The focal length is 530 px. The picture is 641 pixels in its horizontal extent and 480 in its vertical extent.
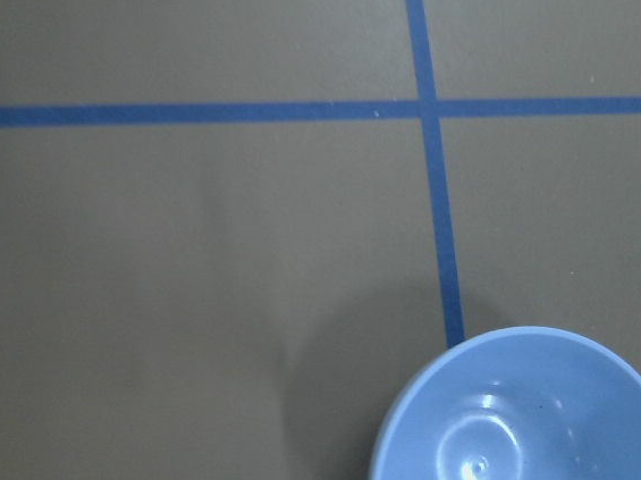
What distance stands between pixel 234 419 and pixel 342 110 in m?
0.160

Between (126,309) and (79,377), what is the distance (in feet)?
0.116

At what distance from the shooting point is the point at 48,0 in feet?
0.845

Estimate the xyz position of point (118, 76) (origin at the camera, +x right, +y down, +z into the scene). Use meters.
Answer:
(-0.097, -0.079, 0.258)

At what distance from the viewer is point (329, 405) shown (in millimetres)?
249

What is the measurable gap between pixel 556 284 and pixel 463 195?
6.8cm

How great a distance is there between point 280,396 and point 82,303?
0.100 m

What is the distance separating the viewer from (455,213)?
27.2cm

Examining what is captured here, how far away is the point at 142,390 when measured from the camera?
239 millimetres

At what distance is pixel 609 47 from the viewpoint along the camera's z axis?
0.298 metres

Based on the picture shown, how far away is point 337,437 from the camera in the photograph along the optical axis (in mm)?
247

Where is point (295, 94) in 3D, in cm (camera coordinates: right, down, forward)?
(-1.3, -7.4, 26.9)

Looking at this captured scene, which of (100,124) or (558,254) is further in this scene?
(558,254)

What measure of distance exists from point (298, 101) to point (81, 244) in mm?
125

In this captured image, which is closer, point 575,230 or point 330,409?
point 330,409

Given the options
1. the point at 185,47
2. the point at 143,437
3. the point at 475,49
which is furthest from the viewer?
the point at 475,49

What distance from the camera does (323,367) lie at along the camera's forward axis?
251 mm

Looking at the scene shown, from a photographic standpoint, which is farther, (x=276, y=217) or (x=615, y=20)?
(x=615, y=20)

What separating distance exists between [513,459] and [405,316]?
0.273 feet

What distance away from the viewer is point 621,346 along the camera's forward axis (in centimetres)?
27.4

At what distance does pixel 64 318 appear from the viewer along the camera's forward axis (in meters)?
0.239

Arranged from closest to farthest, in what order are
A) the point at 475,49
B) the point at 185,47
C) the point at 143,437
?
the point at 143,437 → the point at 185,47 → the point at 475,49

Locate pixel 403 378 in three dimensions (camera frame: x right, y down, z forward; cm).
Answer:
(4.0, 6.8, 25.6)
